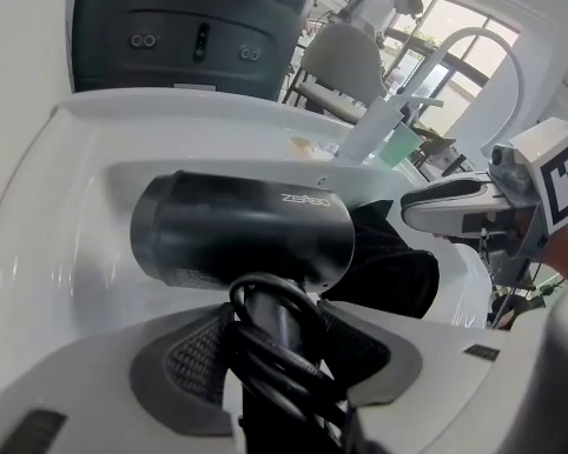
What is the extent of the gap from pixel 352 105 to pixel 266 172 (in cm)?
99.4

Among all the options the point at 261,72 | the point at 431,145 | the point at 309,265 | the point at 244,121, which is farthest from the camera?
the point at 431,145

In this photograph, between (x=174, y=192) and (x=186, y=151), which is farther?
(x=186, y=151)

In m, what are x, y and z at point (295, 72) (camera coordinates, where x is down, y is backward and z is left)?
(-0.905, -0.833, -0.078)

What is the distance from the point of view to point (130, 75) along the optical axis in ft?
0.679

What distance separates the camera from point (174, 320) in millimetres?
73

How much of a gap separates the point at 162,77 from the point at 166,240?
40.1 cm

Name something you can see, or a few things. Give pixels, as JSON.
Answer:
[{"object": "black cord", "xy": [294, 378]}]

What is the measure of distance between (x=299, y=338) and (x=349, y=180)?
0.942 feet

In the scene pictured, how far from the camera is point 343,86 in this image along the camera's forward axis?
0.640m

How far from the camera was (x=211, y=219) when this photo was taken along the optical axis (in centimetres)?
8.9

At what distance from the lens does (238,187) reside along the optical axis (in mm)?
97

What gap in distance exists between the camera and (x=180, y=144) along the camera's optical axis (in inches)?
5.98

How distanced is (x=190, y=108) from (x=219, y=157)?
0.083 meters

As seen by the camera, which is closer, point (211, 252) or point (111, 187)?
point (211, 252)

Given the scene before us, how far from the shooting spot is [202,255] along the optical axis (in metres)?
0.091

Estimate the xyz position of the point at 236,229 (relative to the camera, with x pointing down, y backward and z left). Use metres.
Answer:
(0.002, -0.092, 0.025)

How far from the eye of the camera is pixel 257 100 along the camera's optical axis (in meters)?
0.213
